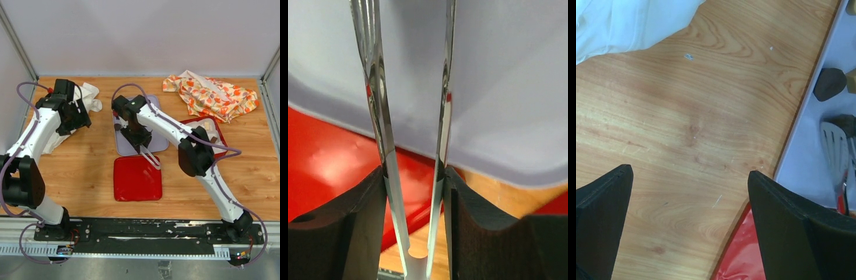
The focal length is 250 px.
How far should I advance the hand so its fingertips are level with the chocolate at (x=828, y=83)? Tell me briefly. -> The chocolate at (x=828, y=83): 4.8 in.
The chocolate at (x=828, y=83) sideways from the fingers: how far? Tell me briefly. -> Just about 5.3 in right.
